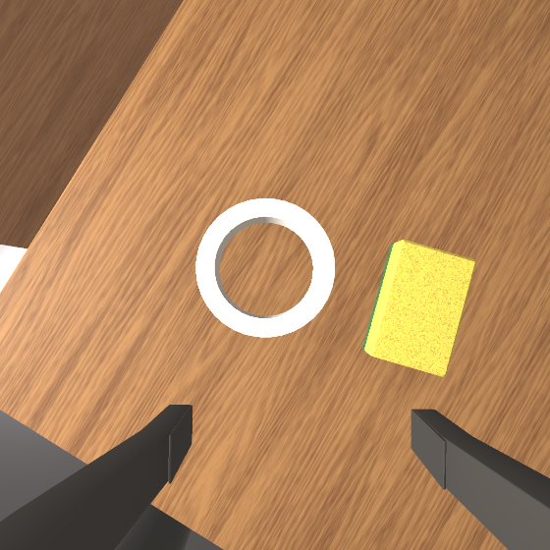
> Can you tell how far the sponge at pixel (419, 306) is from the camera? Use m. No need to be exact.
~0.26 m.
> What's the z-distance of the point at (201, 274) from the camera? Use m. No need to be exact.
~0.26 m.
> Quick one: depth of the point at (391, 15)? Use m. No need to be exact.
~0.30 m.
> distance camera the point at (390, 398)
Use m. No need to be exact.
~0.28 m.
